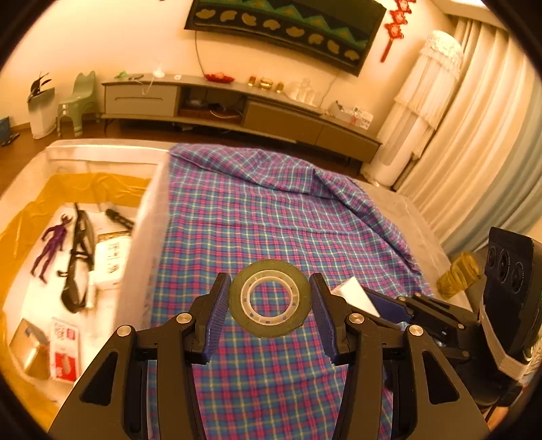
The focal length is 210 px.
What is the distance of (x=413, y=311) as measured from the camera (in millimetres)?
129

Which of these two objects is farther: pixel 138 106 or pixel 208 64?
pixel 208 64

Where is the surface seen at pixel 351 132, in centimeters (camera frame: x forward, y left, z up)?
(145.5, -65.5, 73.0)

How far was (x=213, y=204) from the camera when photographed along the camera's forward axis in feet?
1.16

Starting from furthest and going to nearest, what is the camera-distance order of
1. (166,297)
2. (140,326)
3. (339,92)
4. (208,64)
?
1. (339,92)
2. (208,64)
3. (166,297)
4. (140,326)

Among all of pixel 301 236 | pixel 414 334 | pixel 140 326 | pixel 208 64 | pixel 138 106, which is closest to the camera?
pixel 414 334

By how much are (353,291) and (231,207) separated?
266 mm

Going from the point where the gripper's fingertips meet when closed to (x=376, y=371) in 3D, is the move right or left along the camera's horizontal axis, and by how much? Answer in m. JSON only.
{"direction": "right", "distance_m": 0.035}

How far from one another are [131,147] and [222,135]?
1466mm

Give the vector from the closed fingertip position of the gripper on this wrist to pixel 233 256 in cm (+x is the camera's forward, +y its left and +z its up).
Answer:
(16.4, 5.0, -1.0)

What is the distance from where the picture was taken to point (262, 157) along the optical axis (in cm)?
50.3

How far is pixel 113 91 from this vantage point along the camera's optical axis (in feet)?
3.10

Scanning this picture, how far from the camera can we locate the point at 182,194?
345 millimetres

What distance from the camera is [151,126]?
1.41m

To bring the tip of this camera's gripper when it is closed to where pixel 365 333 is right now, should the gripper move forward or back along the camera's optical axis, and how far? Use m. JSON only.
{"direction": "back", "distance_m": 0.062}

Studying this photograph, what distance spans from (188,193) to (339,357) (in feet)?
1.14

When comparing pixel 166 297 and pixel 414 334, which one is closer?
pixel 414 334

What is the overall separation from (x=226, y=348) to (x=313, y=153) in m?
1.75

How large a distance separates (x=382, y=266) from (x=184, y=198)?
1.319 feet

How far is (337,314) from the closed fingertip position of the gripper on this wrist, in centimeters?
5.7

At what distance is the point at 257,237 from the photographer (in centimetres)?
33.1

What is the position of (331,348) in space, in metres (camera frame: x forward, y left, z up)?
(0.070, -0.025, -0.049)

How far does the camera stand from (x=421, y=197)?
5.076ft

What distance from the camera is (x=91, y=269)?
194 millimetres

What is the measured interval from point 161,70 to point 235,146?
0.94 meters

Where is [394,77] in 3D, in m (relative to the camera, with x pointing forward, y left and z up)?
(1.367, -1.211, 1.416)

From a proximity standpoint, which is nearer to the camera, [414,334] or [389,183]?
[414,334]
